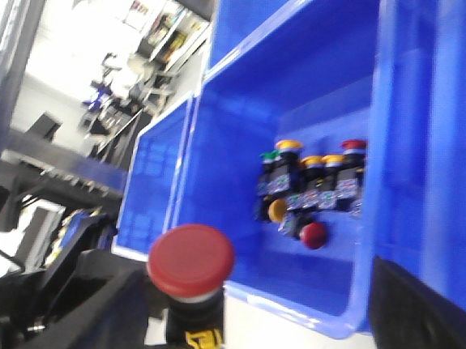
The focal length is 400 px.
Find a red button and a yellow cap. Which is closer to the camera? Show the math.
Red button: at (191, 258), depth ≈ 17.0 cm
Yellow cap: at (278, 206), depth ≈ 63.1 cm
Depths: 17.0 < 63.1
Closer to the camera: red button
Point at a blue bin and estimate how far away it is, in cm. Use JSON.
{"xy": [144, 218], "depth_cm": 105.3}
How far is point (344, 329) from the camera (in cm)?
26.7
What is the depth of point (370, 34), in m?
0.461
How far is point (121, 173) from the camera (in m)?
1.081
